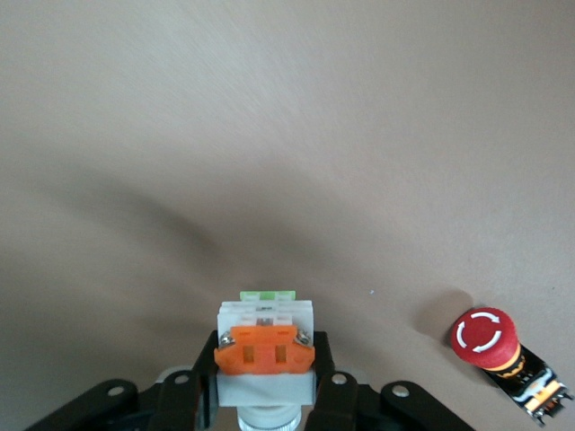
(1) Going by depth from the camera, is the spot at pixel x=222, y=411 the nearer one relative to the spot at pixel x=44, y=102? True or false?
Solution: False.
(2) What is the depth value of the spot at pixel x=161, y=257 (inches)? Tell me briefly.
Solution: 7.5 inches, roughly.
(3) Looking at this photo, would you say the spot at pixel x=114, y=19 is nearer to the camera than the spot at pixel x=493, y=68? True or false?
Solution: True.
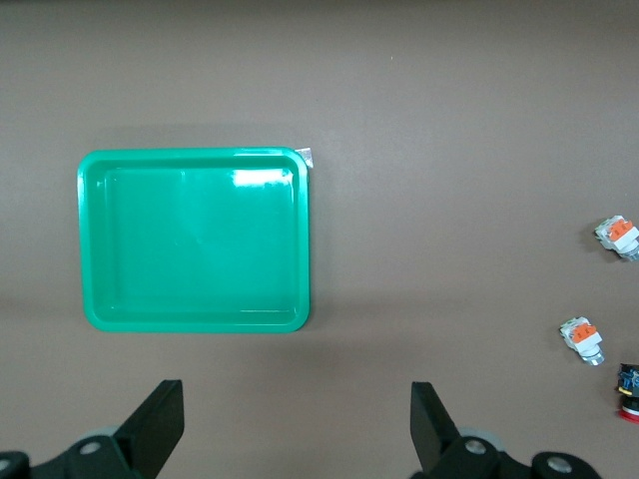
(4) What is the depth value of the spot at pixel x=194, y=451 (inches)? Tell me briefly.
Solution: 23.7 inches, roughly.
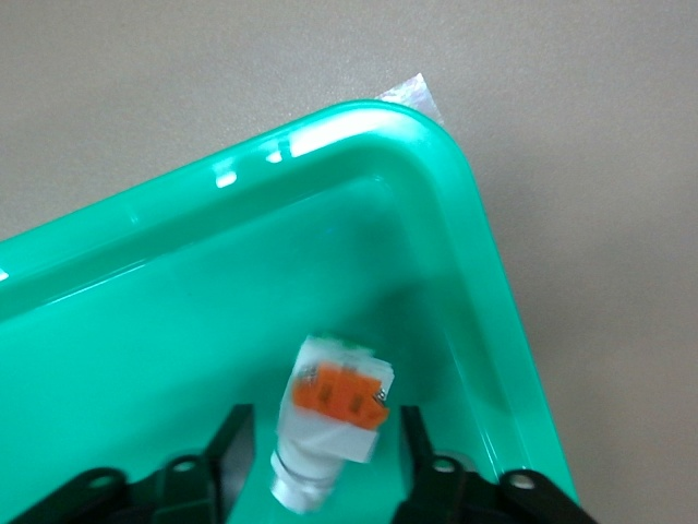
(5) What is the depth value of the spot at pixel x=215, y=43 (inches)? Tell me briefly.
Solution: 6.1 inches, roughly.
